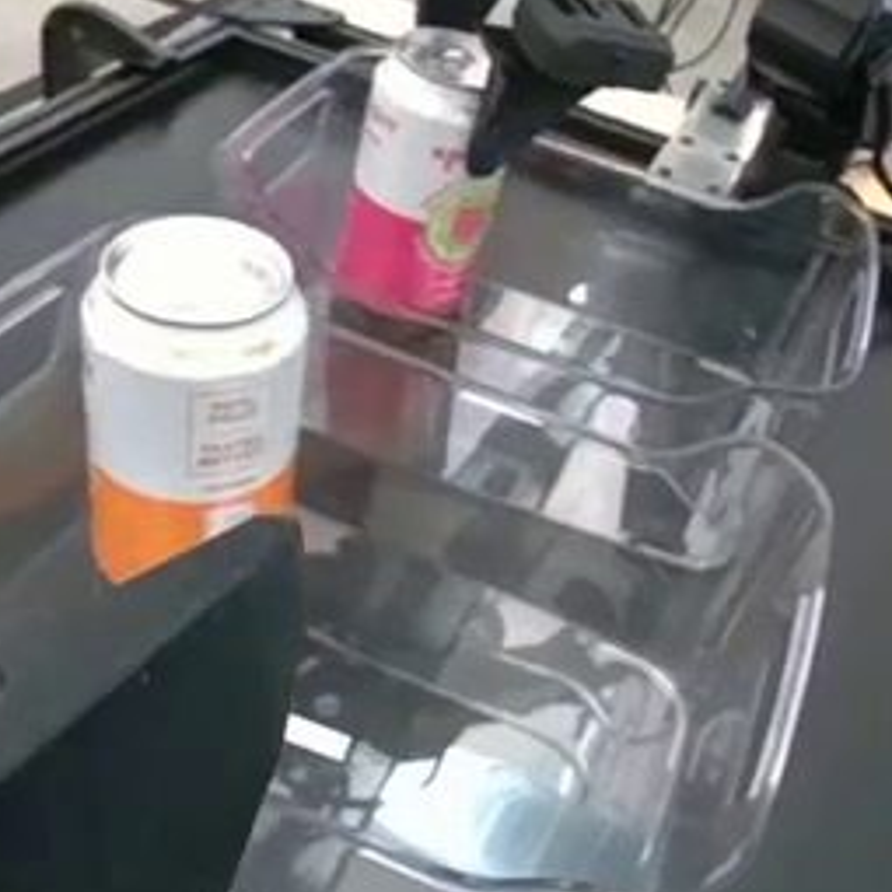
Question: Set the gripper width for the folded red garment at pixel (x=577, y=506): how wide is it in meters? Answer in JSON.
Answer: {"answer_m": null}

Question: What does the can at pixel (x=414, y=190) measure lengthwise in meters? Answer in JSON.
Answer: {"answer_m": 0.132}

